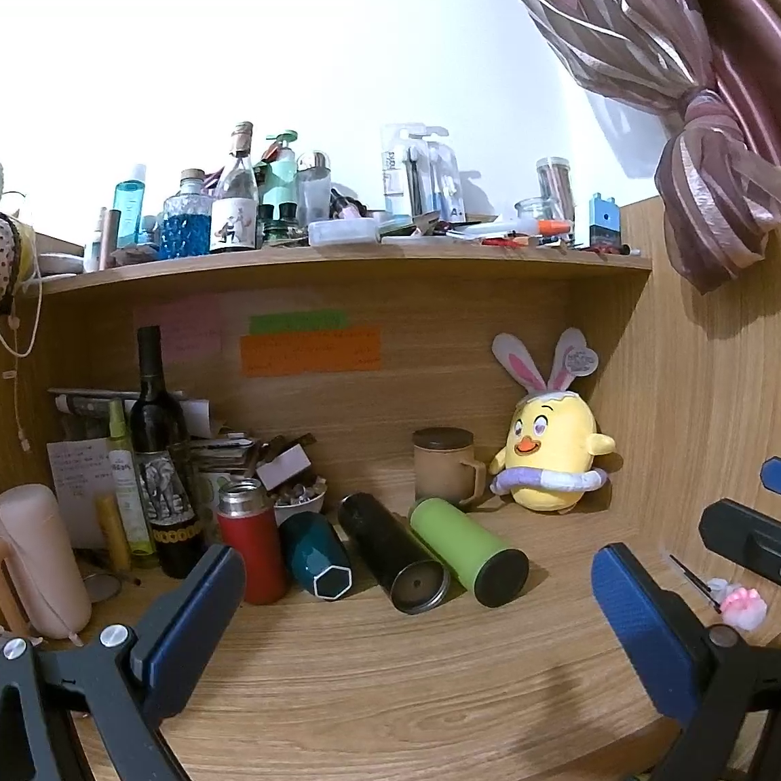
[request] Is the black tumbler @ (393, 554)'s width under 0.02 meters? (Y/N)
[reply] N
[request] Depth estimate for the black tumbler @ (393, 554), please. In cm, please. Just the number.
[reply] 40.6
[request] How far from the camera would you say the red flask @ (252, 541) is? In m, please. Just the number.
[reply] 0.379
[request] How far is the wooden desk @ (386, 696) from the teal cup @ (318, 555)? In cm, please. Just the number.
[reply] 16.9
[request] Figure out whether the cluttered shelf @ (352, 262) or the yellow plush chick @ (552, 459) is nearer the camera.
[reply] cluttered shelf
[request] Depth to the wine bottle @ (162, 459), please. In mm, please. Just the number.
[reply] 396
